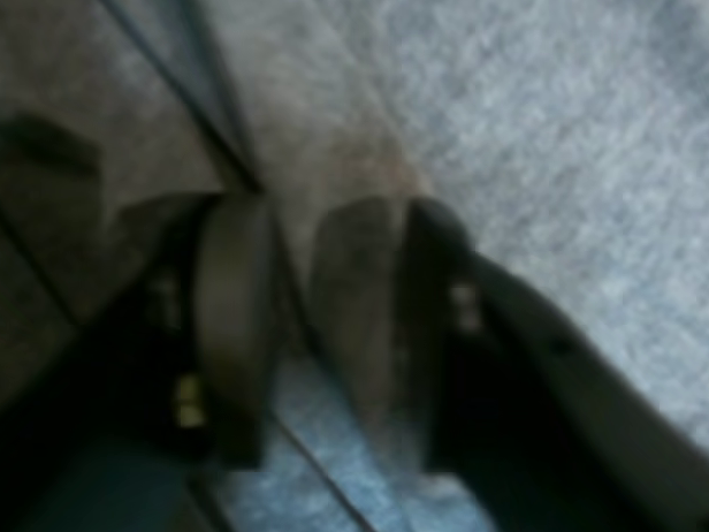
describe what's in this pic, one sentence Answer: A blurry close-up of two dark gripper fingers over mottled grey-blue, fabric-like material with dark diagonal lines running across it.
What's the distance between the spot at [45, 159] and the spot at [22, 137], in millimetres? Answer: 5 millimeters.
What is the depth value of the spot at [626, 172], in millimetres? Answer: 135 millimeters.
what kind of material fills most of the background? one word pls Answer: Fabric
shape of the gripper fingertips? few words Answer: Blunt, with rounded upper corners
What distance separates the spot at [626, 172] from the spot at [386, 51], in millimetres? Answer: 56 millimeters.
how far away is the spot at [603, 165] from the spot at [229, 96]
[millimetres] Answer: 77 millimeters.
